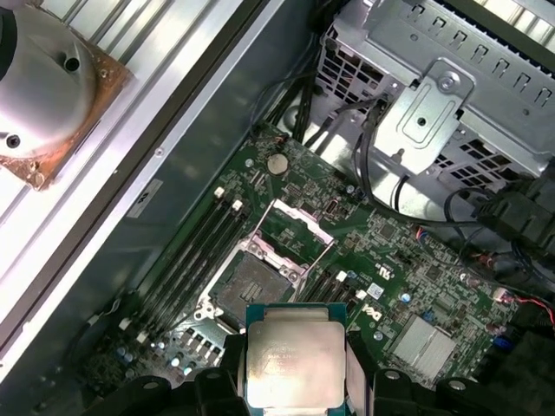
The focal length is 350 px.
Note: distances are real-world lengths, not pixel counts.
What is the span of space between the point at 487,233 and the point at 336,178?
150 millimetres

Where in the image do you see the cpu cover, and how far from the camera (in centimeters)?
(275, 258), 31.9 centimeters

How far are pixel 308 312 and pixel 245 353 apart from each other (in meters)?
0.035

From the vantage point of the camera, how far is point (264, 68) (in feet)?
0.823

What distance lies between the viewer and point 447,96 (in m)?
0.254

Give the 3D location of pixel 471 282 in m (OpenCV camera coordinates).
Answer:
(0.185, 0.067, 0.324)

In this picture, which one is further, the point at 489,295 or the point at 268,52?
the point at 489,295

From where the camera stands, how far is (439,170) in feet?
1.124

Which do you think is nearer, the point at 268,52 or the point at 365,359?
the point at 365,359

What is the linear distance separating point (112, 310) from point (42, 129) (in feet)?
0.589

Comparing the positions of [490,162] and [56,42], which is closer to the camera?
[490,162]

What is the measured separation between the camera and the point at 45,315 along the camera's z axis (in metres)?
0.179

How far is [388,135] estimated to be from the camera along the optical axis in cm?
25.2

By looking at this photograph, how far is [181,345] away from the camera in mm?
320

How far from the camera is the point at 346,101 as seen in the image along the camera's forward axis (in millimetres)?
341

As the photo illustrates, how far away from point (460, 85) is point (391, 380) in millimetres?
231

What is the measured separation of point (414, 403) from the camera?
95mm

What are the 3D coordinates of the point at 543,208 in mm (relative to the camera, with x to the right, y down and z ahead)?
(199, -2, 253)
